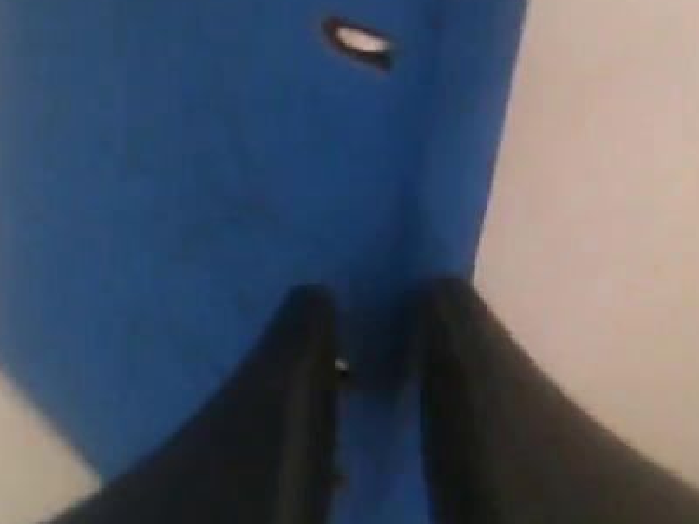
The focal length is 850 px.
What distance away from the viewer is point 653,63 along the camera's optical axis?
0.630 ft

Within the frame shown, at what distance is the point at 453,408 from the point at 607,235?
0.378ft

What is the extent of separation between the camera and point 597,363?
0.191 meters

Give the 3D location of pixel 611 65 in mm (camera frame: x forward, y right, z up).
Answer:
(196, 62, 46)

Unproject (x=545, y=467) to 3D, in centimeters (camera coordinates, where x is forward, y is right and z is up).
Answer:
(7.8, 1.7, -1.8)

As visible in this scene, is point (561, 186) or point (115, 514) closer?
point (115, 514)

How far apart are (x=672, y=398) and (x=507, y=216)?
5.4 cm

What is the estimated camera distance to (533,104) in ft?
0.669

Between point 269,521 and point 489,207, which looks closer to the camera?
point 269,521

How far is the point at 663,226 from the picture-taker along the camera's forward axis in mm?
187

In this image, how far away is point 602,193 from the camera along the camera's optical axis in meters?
0.194

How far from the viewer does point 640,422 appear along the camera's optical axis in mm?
185

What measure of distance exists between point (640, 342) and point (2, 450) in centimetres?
19.2

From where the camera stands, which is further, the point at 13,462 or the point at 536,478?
the point at 13,462

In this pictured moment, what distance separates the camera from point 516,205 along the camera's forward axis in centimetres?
20.3

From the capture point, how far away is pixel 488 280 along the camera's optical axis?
20.4 centimetres

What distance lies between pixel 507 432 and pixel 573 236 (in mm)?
120

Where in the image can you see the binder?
[205, 120]
